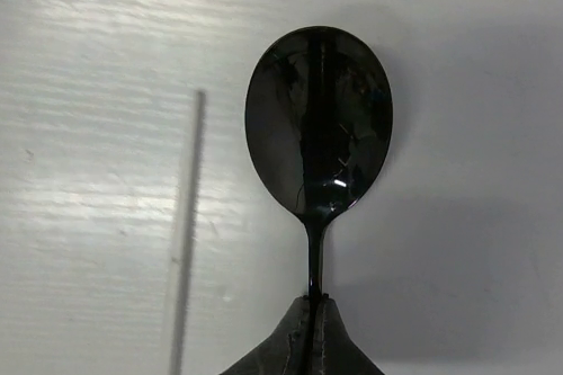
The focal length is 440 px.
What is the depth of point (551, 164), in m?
0.135
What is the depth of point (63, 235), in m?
0.141
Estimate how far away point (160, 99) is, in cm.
12.5
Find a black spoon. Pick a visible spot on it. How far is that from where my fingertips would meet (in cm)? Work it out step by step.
Where the fingertips would meet: at (315, 309), depth ≈ 14.9 cm
Black spoon: at (318, 113), depth ≈ 11.8 cm
Ahead = object depth - fingertip depth = 11.8 - 14.9 = -3.1 cm
Right of the fingertips ≈ 0.2 cm
Down from the fingertips ≈ -5.6 cm
Total distance = sqrt(ahead^2 + right^2 + down^2) = sqrt((-3.1)^2 + 0.2^2 + (-5.6)^2) = 6.4 cm
